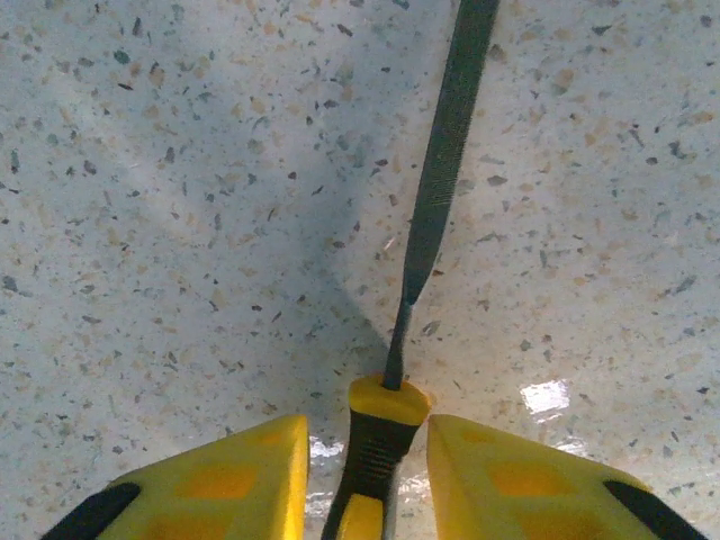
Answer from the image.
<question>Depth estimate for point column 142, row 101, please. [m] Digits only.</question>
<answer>0.093</answer>
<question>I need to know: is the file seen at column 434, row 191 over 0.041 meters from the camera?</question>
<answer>Yes</answer>
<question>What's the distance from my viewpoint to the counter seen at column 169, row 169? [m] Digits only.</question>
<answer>0.095</answer>
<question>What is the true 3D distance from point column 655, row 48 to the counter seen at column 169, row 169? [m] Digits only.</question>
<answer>0.101</answer>
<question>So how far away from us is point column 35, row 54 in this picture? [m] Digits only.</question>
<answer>0.093</answer>
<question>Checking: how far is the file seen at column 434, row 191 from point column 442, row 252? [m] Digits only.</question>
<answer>0.013</answer>
